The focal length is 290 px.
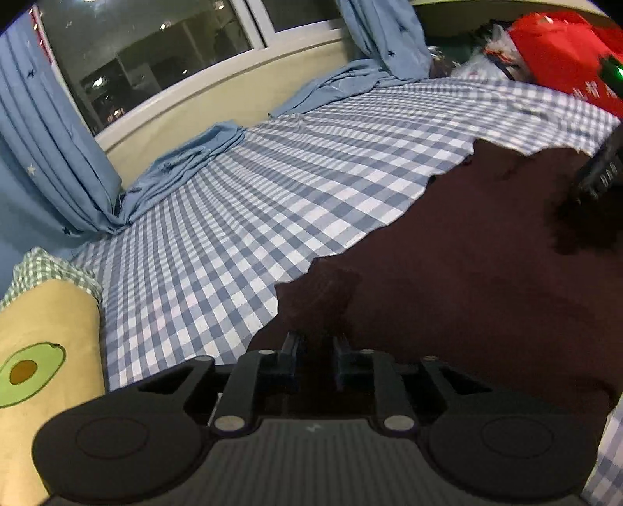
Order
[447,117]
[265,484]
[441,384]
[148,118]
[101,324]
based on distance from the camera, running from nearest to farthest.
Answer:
1. [265,484]
2. [441,384]
3. [101,324]
4. [447,117]
5. [148,118]

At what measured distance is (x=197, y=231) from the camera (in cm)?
52.7

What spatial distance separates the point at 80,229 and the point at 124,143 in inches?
13.30

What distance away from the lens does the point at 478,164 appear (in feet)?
1.085

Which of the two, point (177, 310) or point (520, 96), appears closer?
point (177, 310)

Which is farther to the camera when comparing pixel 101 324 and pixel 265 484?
pixel 101 324

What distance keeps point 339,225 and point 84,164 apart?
31.51 inches

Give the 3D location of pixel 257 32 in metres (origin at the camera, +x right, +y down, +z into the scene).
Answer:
(-0.251, -1.026, 0.920)

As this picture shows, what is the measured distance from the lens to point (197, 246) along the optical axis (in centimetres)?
48.4

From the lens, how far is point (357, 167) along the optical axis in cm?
48.9

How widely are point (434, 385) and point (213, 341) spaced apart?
0.945 feet

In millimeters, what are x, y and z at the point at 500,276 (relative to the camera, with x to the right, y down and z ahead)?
(164, 6, 220)

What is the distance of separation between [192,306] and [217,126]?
2.713 ft

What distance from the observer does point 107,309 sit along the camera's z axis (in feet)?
1.499

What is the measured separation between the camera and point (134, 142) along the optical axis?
2.661 feet

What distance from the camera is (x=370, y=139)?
1.861 ft

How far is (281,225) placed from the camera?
43.2 centimetres
